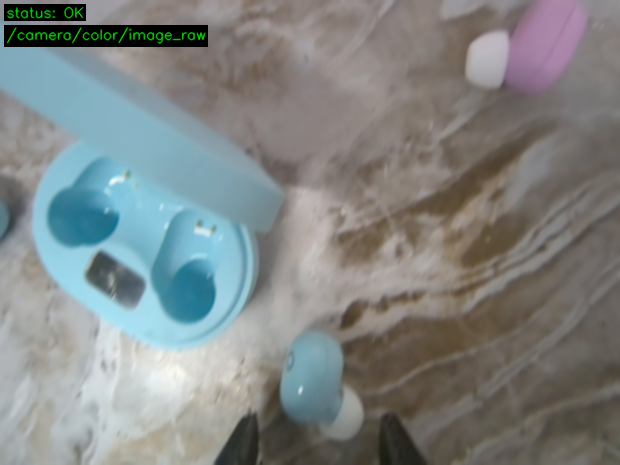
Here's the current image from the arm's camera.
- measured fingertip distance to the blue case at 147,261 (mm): 61
